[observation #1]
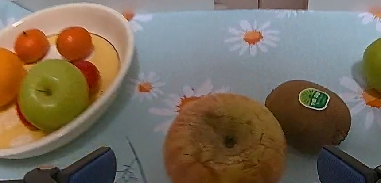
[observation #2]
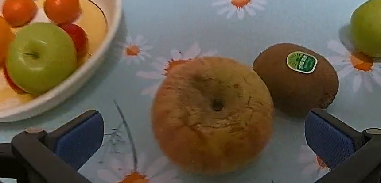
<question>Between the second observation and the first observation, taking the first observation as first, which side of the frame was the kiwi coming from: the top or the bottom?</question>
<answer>the bottom</answer>
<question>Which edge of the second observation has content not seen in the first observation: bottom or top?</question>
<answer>bottom</answer>
